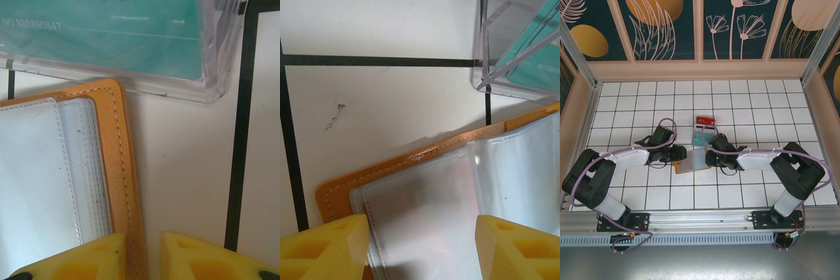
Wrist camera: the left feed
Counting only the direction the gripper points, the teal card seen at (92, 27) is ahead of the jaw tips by 1.2 centimeters.
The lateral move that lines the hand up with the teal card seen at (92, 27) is 1.5 centimeters to the left.
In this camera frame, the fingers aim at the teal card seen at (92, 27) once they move up.
